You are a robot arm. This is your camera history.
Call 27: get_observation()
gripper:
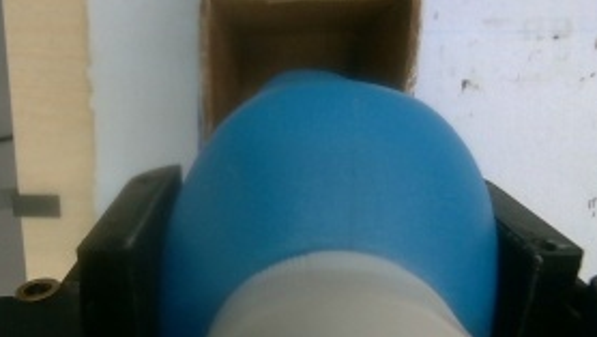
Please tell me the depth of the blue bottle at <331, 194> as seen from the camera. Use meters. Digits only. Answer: 0.072
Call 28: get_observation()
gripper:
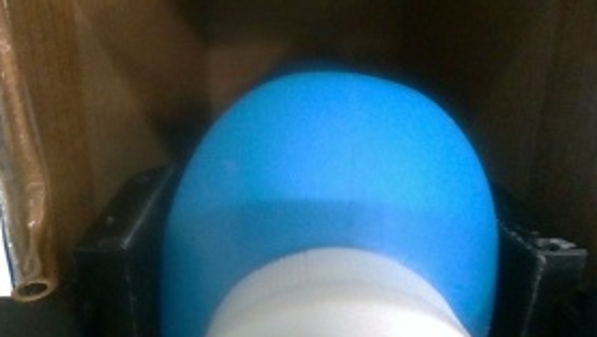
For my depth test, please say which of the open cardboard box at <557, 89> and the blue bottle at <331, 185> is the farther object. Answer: open cardboard box
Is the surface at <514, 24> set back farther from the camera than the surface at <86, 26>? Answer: yes
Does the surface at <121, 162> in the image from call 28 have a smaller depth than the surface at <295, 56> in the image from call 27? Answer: yes
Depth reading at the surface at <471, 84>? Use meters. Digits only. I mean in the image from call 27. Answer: 0.385
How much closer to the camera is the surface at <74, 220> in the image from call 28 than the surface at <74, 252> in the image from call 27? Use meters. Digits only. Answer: 0.347
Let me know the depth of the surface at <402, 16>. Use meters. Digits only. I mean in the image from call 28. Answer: 0.214
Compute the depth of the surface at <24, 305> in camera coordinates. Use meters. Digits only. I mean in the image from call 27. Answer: 0.063
